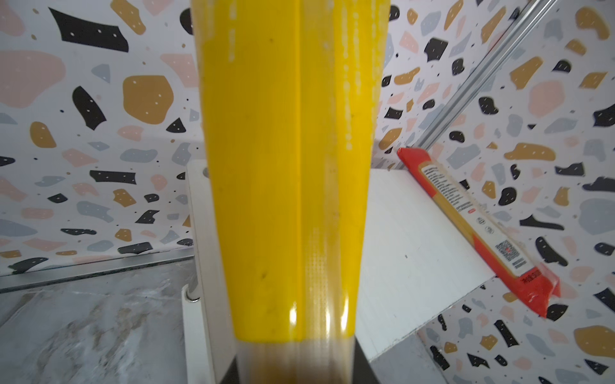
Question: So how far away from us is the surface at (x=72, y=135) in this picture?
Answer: roughly 0.261 metres

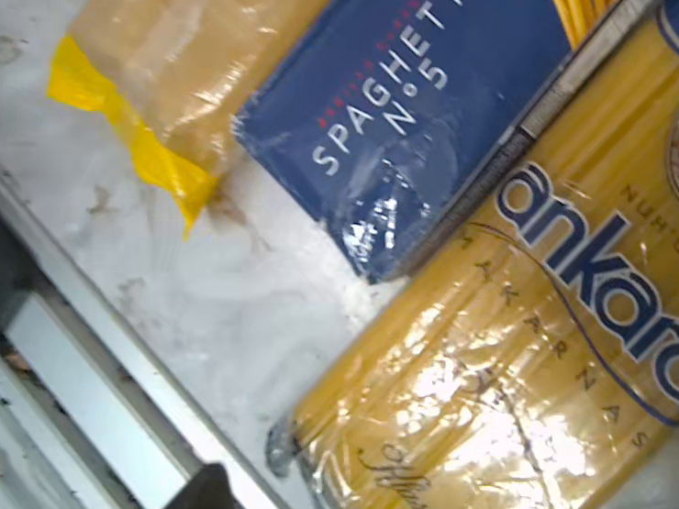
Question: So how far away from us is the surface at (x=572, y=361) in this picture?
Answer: roughly 0.163 metres

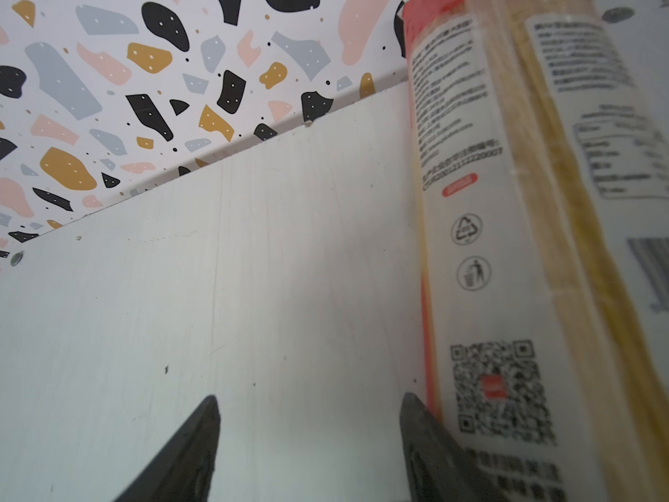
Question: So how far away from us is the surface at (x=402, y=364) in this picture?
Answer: roughly 0.114 metres

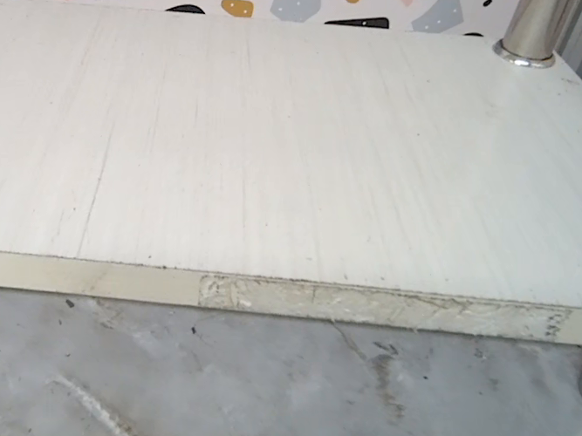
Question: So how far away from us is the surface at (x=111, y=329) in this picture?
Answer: roughly 0.242 metres

